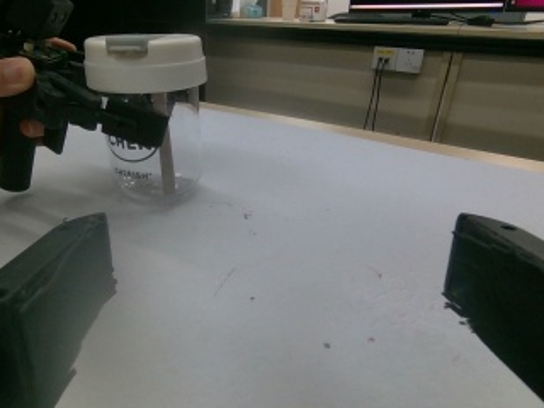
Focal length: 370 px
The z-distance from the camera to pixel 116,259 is 22.2 centimetres.
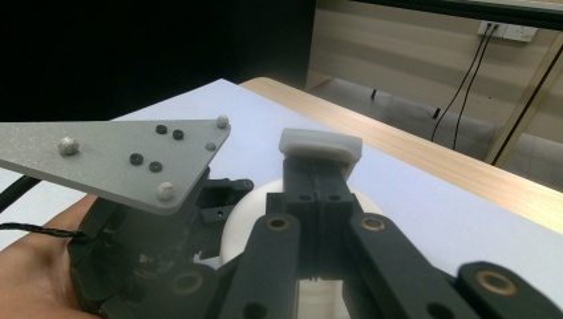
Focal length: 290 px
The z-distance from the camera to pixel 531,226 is 27.8 centimetres.
